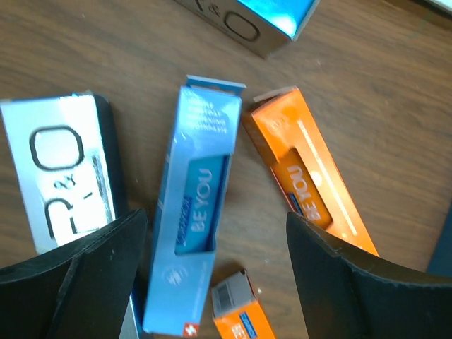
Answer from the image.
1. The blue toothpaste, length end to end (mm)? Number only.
63
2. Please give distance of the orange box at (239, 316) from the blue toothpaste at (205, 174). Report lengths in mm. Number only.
97
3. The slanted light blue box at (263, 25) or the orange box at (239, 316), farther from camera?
orange box
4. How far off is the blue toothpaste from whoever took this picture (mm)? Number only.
176
